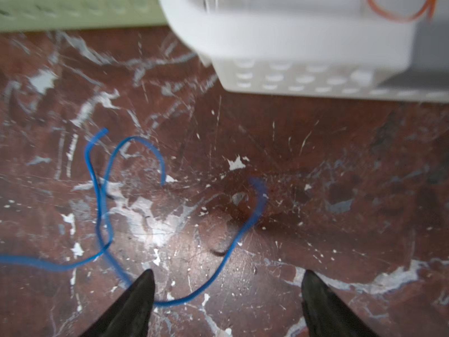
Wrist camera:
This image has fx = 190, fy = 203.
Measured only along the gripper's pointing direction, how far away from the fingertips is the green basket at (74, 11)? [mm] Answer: 80
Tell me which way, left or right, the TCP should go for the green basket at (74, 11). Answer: left
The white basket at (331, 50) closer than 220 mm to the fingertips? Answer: Yes
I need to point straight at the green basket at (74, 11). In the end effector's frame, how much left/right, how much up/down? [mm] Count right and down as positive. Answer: (-94, -117)
